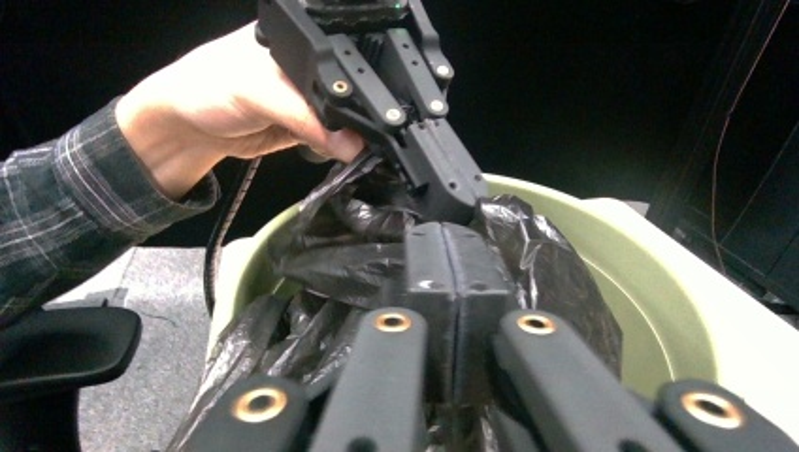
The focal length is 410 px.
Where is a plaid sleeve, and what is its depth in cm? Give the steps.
Position in the image: (83, 206)
Endpoints: (44, 144), (111, 260)
Size in pixels = sqrt((111 - 44)^2 + (260 - 144)^2) = 134 px
Physical size: about 8.4 cm
Distance = focal length * physical size / size in pixels = 410 * 8.4 / 134 = 25.7 cm
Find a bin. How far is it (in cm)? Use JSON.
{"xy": [703, 334], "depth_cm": 17.0}
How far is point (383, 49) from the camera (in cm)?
18.1
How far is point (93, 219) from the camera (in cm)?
25.8
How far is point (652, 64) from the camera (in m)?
1.221
